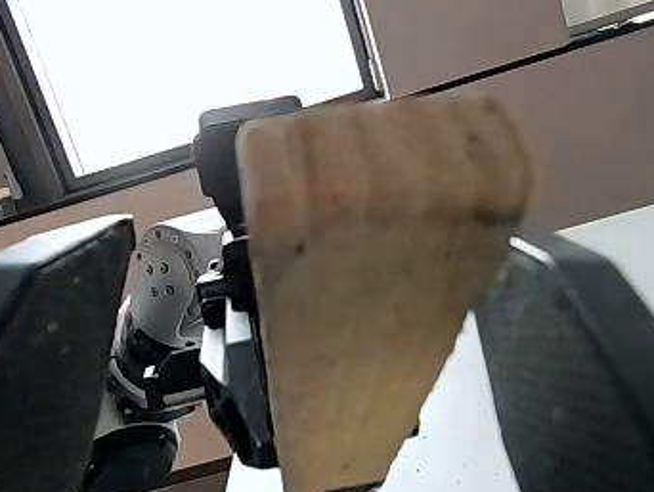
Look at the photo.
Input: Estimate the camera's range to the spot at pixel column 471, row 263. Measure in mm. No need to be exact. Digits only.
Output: 83
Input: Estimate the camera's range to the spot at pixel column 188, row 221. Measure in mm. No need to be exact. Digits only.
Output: 314
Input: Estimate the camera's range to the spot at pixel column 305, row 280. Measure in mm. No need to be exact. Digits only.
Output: 74
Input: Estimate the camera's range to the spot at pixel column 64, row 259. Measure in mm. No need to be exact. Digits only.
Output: 78
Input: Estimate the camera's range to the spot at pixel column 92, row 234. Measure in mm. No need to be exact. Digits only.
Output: 88
